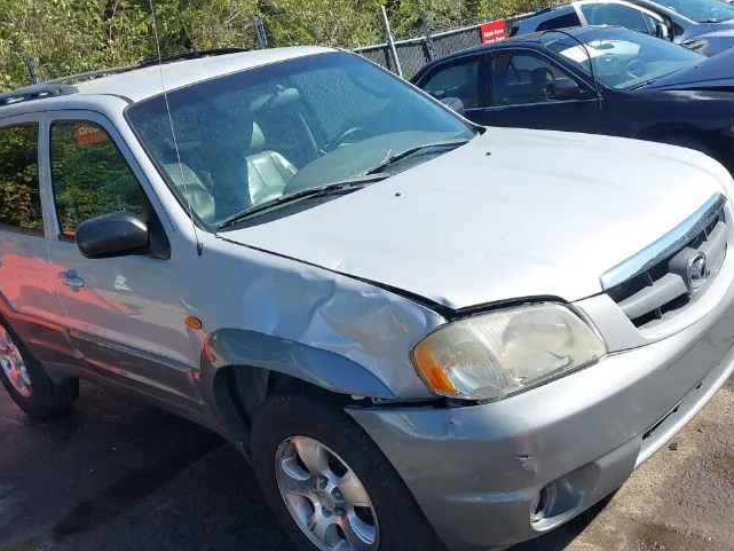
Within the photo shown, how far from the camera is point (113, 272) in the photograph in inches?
157

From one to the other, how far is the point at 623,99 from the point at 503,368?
5.14 m

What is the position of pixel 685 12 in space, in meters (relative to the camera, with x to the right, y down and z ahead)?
(4.48, -3.70, 12.96)

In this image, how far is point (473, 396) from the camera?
281 centimetres

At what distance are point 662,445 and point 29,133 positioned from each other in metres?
3.41

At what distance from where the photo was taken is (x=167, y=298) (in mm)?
3705

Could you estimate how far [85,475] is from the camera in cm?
485

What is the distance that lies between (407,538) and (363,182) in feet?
4.96

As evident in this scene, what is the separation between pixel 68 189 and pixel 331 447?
210 centimetres

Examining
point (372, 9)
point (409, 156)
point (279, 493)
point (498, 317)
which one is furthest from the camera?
point (372, 9)

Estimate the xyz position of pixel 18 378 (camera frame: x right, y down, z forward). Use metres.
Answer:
(-2.19, 0.65, 5.71)

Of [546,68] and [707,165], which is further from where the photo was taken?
[546,68]

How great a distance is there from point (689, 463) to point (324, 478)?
1610 millimetres

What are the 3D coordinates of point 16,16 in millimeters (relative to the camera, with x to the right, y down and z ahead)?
(-4826, -3563, 12528)

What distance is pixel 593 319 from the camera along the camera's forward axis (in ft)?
9.67

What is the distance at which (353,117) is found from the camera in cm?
442

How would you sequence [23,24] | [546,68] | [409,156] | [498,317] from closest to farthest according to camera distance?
[498,317] → [409,156] → [546,68] → [23,24]

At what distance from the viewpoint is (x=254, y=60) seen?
4.53 m

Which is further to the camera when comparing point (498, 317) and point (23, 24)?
point (23, 24)

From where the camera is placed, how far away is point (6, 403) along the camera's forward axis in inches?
246

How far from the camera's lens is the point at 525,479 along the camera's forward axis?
2799 millimetres

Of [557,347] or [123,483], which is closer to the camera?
[557,347]

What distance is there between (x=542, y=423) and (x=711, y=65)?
18.8 ft
